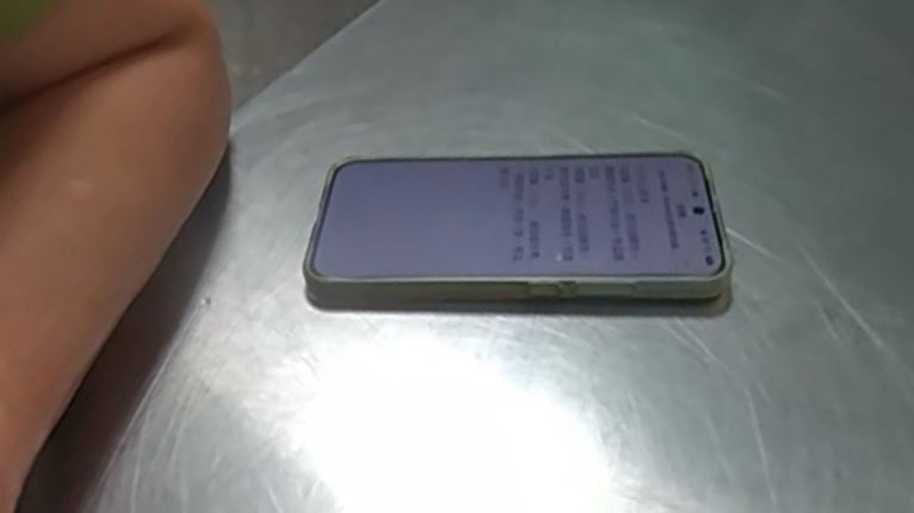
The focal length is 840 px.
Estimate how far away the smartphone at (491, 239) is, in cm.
33.1
